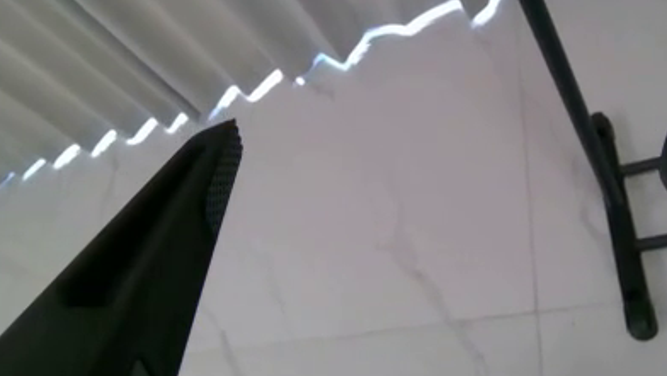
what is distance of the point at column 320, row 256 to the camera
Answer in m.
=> approximately 1.165 metres
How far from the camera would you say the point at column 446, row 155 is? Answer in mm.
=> approximately 1125 millimetres
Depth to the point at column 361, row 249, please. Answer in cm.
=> approximately 111.3 centimetres
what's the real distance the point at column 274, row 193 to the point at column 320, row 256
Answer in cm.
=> approximately 25.5 centimetres
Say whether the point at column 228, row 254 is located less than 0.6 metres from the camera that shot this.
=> no
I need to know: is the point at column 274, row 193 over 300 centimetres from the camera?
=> no
